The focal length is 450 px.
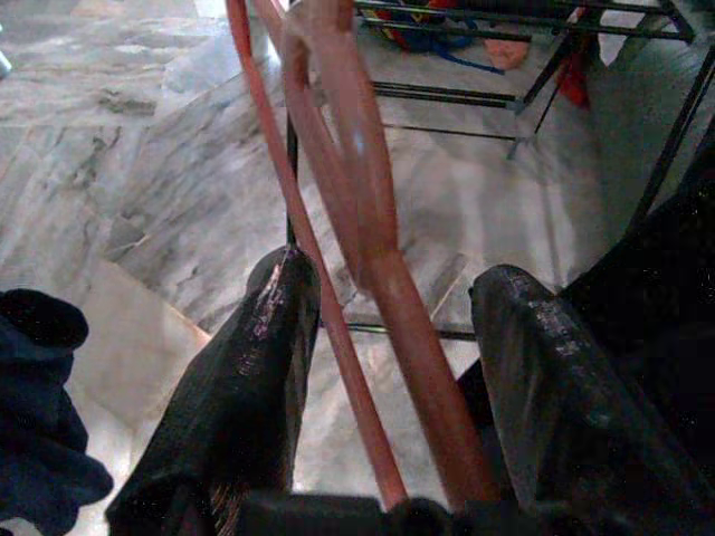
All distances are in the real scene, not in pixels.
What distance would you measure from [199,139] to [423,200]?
0.592m

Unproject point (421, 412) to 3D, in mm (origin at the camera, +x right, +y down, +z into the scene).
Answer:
(13, 29, 89)

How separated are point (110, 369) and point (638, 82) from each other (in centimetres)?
114.5

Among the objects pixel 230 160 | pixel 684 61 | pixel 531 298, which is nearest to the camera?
pixel 531 298

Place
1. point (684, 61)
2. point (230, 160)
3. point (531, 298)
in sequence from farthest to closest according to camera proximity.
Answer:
point (230, 160) → point (684, 61) → point (531, 298)

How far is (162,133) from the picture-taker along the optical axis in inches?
45.71

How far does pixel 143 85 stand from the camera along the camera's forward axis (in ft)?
4.177

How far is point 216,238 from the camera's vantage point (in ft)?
3.210

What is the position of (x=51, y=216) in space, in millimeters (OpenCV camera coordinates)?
(-668, -107, 989)

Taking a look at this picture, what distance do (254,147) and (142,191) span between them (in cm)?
28.6

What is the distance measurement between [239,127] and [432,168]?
1.688 ft

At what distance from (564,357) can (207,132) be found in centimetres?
123.7

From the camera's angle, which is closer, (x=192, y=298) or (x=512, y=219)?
(x=192, y=298)

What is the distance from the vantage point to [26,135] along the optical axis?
112.7cm

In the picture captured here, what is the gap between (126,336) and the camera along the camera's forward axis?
2.752 feet

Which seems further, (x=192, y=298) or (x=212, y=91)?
(x=212, y=91)

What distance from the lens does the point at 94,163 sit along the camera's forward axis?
3.566 feet

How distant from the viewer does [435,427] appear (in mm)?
87

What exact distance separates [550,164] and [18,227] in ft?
4.116

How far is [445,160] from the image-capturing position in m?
1.158

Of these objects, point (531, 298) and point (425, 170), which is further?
point (425, 170)

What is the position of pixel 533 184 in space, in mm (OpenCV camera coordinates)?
(438, -199, 1128)

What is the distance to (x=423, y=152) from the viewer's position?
1.170 meters
